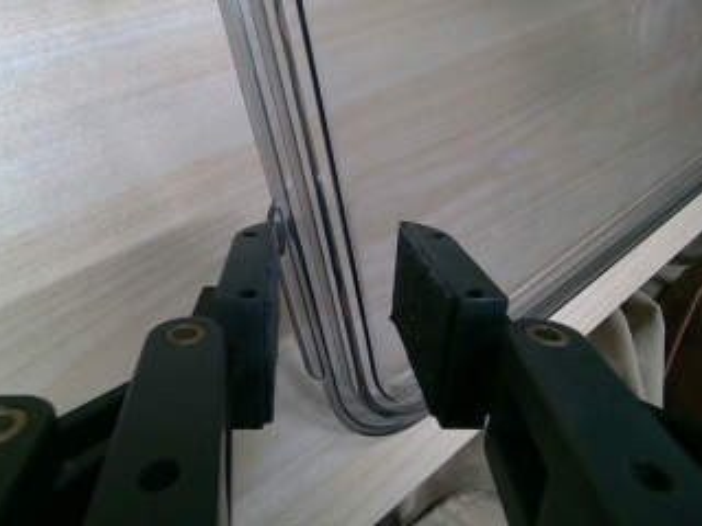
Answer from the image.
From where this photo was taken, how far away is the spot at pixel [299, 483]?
around 12.2 centimeters
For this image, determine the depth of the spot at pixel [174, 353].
around 6.6 centimeters
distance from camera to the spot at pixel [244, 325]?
around 7.7 centimeters
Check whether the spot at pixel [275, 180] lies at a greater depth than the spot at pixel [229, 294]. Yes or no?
yes
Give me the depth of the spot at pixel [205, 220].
around 11.6 centimeters
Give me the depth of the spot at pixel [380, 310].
around 13.0 centimeters
